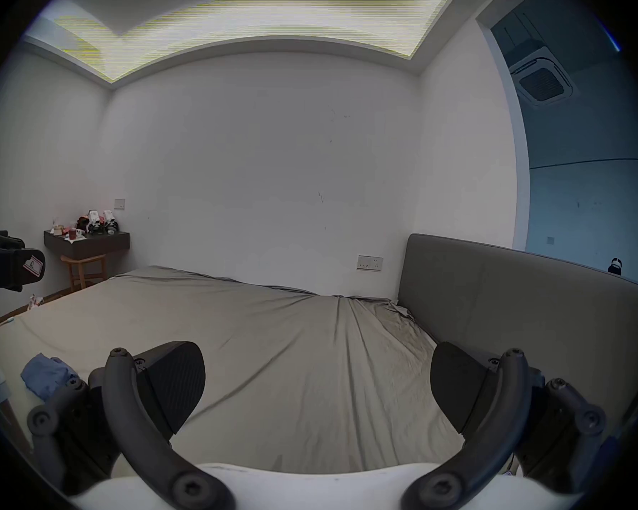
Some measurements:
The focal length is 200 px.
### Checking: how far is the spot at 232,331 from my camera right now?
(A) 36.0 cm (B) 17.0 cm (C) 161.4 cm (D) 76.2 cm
D

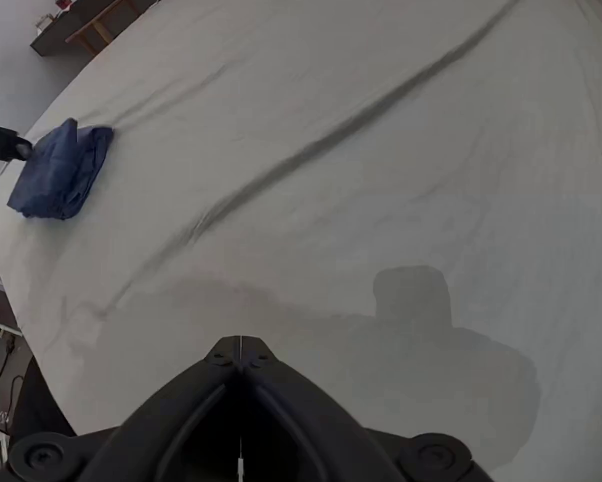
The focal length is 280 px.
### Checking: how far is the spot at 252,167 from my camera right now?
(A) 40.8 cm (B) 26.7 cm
B

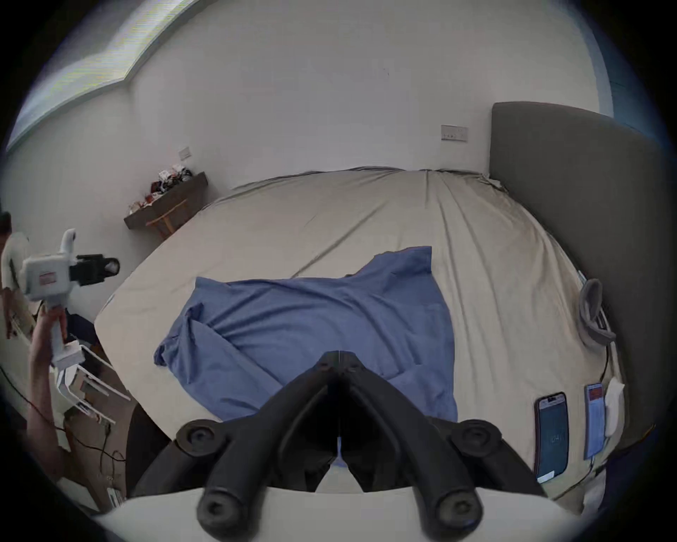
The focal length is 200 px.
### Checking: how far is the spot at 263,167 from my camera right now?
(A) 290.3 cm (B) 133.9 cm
B

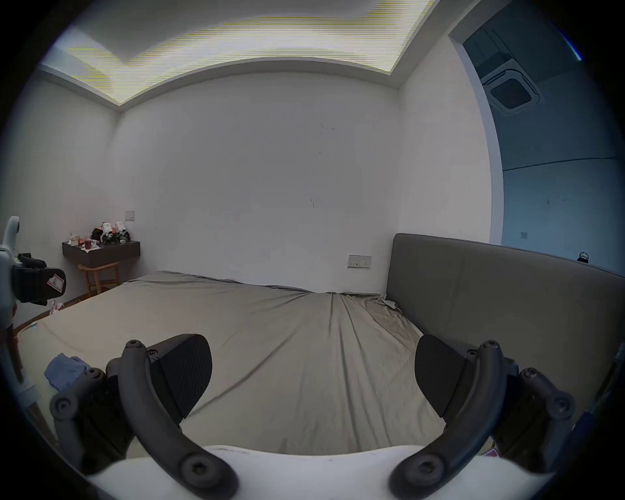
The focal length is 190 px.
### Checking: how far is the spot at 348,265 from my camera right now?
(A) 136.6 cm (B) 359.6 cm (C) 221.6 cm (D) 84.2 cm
A

